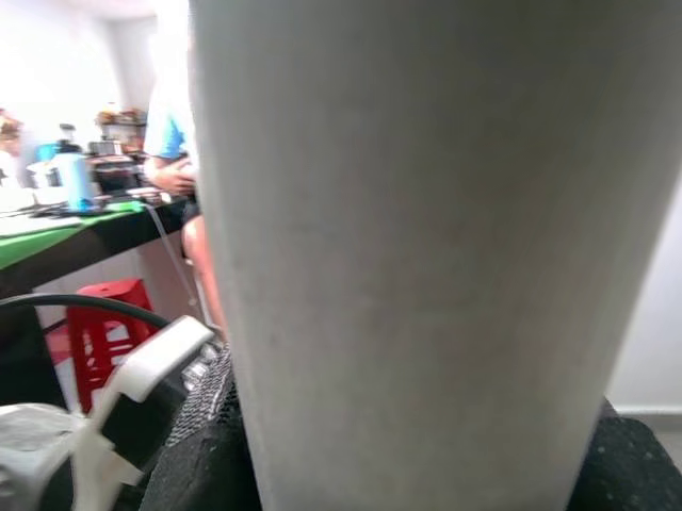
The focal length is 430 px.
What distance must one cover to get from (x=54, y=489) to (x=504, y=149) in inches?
9.11

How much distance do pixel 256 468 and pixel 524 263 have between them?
0.049 m

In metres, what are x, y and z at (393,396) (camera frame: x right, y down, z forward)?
(0.006, 0.018, 0.057)

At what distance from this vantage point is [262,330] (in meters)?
0.060

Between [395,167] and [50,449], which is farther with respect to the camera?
[50,449]

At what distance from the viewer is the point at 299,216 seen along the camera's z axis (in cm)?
5.1

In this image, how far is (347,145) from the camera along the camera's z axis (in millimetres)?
46

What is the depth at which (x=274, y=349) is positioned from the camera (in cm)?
6.0

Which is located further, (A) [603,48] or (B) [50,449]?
(B) [50,449]

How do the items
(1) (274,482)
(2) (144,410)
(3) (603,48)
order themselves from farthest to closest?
(2) (144,410) → (1) (274,482) → (3) (603,48)

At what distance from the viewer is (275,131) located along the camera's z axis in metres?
0.048

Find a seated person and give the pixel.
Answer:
[172, 128]

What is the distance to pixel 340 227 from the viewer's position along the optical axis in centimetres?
5.0

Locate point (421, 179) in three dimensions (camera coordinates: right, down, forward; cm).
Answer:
(0.8, -0.8, 4.6)

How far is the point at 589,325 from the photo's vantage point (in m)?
0.055

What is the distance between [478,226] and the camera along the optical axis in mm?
47

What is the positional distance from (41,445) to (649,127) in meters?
0.258
